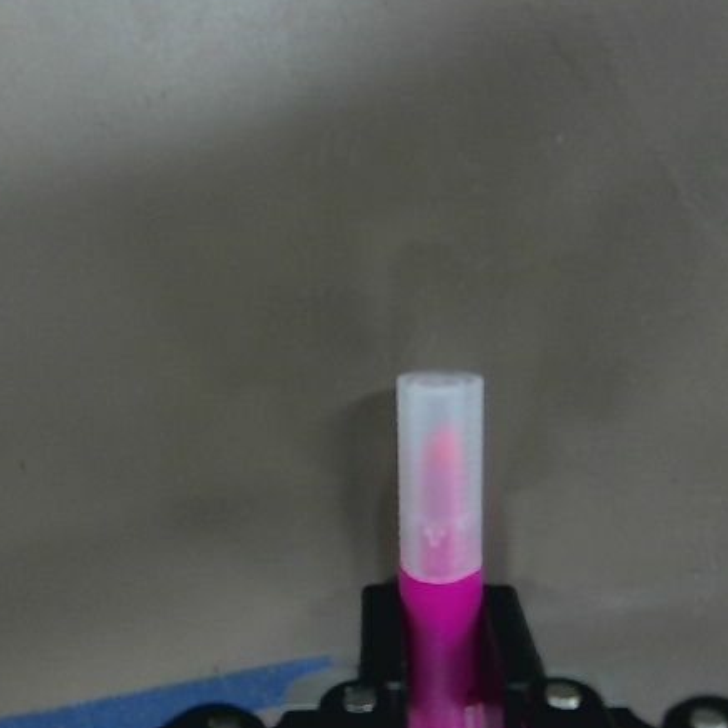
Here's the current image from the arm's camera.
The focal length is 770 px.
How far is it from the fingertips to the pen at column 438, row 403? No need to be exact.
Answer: 5 centimeters away.
